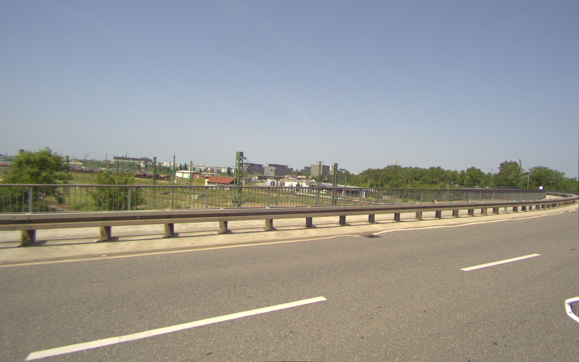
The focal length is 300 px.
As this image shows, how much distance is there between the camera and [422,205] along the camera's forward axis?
11529mm

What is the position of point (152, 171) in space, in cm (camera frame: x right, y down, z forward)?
(-2909, -229, 6184)

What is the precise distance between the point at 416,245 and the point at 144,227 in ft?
22.6

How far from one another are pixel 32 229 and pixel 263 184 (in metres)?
6.81

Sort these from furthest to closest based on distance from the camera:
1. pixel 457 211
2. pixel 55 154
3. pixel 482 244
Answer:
pixel 55 154, pixel 457 211, pixel 482 244

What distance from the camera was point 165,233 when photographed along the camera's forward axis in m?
7.16

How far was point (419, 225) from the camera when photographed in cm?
1034

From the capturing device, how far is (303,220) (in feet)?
31.5

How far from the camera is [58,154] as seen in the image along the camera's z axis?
32162 mm

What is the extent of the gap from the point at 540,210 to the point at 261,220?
56.7 ft

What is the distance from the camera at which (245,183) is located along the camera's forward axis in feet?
35.8

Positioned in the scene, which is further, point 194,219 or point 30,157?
point 30,157

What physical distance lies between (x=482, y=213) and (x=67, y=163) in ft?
131

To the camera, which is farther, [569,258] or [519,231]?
[519,231]

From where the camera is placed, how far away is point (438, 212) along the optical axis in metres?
13.0

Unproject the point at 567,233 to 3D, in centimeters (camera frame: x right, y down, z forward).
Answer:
(866, 151, 933)

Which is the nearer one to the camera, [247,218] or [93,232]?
[93,232]

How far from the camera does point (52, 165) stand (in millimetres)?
32998

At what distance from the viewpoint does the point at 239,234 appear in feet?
25.0

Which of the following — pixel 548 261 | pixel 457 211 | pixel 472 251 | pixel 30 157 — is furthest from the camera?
pixel 30 157

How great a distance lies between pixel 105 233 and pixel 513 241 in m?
10.1

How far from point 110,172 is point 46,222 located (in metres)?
18.8

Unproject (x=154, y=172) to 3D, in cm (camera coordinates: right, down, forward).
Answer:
(-2871, -209, 6210)
